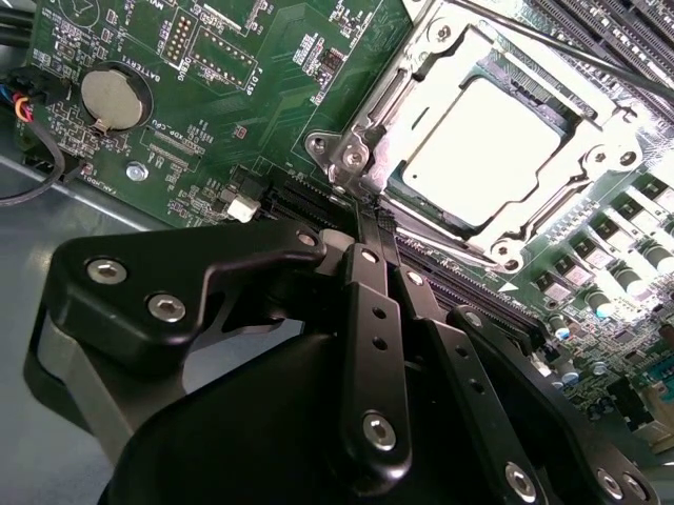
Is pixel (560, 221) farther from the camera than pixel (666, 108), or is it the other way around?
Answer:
pixel (560, 221)
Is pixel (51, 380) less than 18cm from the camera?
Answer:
yes
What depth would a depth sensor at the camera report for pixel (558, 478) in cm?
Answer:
~8.1cm
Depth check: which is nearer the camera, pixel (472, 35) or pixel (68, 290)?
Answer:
pixel (68, 290)
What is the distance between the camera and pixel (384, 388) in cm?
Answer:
~7.2cm
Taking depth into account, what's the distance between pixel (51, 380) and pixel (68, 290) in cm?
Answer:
~2.2cm
